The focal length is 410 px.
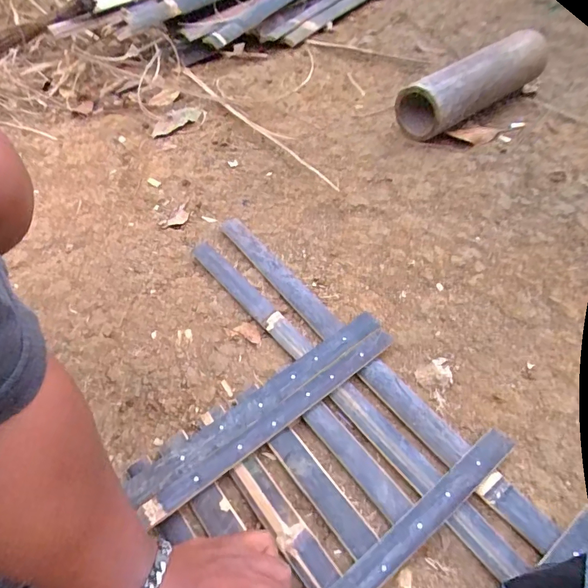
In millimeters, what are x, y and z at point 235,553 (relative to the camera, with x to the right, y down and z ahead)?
(-47, 210, 334)

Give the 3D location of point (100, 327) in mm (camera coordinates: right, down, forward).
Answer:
(-248, 43, 531)

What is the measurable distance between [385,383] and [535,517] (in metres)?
0.174

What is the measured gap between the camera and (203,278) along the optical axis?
1.890ft

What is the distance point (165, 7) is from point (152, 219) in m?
0.639

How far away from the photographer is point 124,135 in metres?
0.819

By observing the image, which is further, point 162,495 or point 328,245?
point 328,245

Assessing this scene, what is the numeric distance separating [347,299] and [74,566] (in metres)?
0.383

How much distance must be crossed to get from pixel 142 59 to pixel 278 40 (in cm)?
35.8

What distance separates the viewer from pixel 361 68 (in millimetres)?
878

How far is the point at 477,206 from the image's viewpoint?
2.030 ft

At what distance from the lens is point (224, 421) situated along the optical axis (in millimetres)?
425

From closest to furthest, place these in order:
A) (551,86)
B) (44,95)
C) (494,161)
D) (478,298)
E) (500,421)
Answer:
(500,421) → (478,298) → (494,161) → (551,86) → (44,95)

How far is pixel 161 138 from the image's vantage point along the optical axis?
80.0 cm

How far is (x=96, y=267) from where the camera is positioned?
0.601 meters

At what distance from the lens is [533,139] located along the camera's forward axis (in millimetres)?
700

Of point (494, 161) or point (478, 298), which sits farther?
point (494, 161)

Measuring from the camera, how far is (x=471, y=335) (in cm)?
49.7

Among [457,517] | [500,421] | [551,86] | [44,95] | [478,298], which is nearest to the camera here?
[457,517]

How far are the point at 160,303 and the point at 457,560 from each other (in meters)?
0.431

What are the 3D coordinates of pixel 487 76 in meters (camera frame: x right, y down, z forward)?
(0.318, -0.358, 0.681)

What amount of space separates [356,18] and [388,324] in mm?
870

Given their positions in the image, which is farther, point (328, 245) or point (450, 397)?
point (328, 245)
